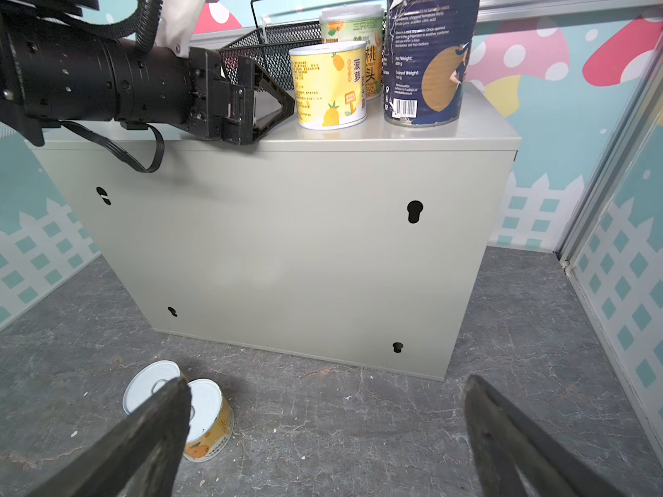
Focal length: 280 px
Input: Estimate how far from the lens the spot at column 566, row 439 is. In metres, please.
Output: About 0.375 metres from the camera.
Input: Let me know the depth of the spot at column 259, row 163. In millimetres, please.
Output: The camera is 277 millimetres from the spot at column 259, row 163.
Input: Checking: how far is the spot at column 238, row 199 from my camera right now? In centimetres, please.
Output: About 30.8 centimetres from the camera.
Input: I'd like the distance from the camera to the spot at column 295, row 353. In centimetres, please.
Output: Maybe 48.1 centimetres.
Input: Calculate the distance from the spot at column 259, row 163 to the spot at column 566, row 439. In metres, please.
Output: Best guess: 0.497 metres.
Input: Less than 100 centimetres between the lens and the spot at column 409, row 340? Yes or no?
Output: Yes
